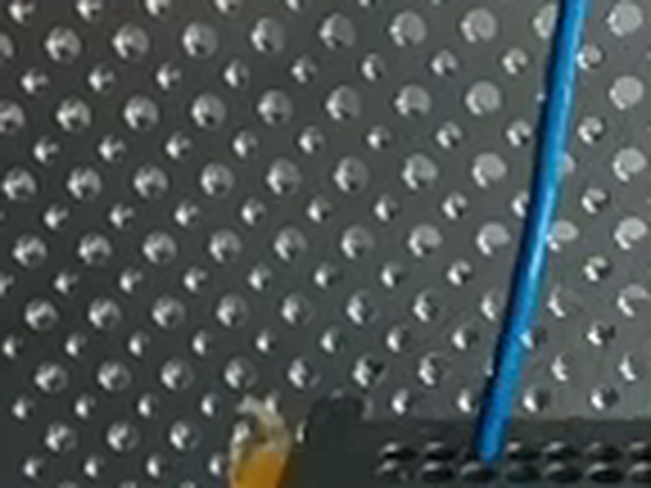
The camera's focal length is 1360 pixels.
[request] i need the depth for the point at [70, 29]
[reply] about 15.8 in
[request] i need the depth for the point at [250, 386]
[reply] about 16.5 in
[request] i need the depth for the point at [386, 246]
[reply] about 15.6 in
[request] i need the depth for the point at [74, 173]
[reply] about 16.3 in
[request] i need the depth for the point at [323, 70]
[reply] about 15.3 in
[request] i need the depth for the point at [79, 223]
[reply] about 16.4 in
